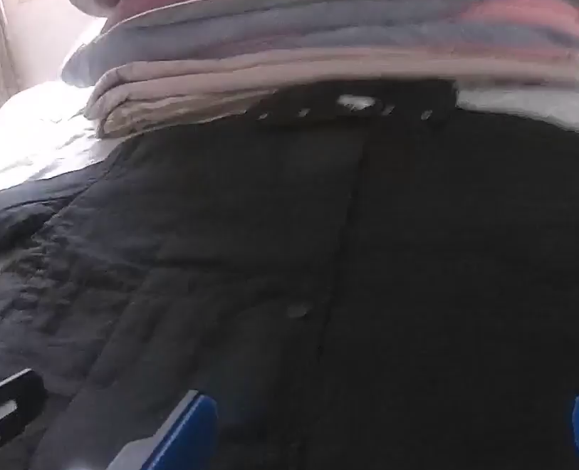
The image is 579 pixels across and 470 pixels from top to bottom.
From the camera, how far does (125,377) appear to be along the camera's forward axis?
0.275 metres

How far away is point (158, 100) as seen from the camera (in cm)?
61.7

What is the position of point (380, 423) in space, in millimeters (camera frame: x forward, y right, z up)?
(228, 48, -106)

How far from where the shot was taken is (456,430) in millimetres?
211

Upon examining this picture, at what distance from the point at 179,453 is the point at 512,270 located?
26.8 cm

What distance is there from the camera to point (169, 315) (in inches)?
12.27

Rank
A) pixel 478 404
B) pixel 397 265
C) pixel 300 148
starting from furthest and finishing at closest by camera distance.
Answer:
pixel 300 148, pixel 397 265, pixel 478 404

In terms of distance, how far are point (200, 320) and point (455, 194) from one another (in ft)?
0.771

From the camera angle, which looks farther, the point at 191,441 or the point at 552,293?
the point at 552,293

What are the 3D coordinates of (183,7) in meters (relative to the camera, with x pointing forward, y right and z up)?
(0.547, -0.163, 0.314)

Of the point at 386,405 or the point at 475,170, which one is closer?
the point at 386,405

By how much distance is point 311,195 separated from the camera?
396 mm

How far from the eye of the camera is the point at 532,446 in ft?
0.614

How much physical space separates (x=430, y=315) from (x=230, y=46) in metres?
0.480

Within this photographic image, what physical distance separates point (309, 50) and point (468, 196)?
0.347 metres

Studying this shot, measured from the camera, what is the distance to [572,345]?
0.739ft

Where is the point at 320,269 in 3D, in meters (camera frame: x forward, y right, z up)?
(0.322, 0.023, -0.025)

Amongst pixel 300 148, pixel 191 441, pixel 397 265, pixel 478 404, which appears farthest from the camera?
pixel 300 148

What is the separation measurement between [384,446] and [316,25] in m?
0.540

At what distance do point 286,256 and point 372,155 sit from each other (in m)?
0.160

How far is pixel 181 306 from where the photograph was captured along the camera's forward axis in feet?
1.040

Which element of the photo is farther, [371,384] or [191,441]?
[371,384]

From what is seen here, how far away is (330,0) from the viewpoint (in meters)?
0.563
